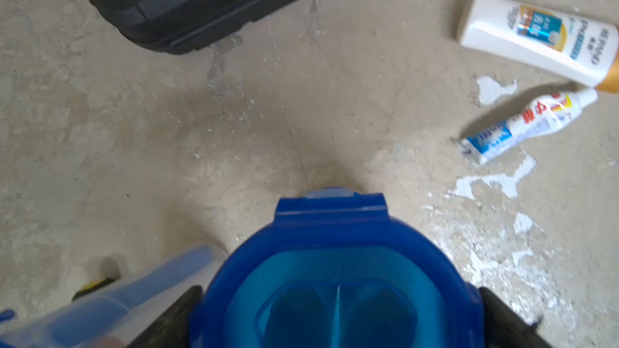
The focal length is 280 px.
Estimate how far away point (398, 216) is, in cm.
22.2
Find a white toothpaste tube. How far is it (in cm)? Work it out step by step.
Pixel: (554, 110)
Opposite edges: (465, 155), (595, 90)
Size in the image = sqrt((595 - 465)^2 + (155 - 90)^2) = 145 px
Actual size ≈ 10.0 cm
Depth = focal length * actual size / size in the image = 280 * 10.0 / 145 = 19.3 cm
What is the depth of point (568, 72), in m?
0.199
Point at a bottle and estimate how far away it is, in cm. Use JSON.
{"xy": [585, 49], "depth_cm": 19.2}
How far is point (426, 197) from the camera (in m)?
0.221
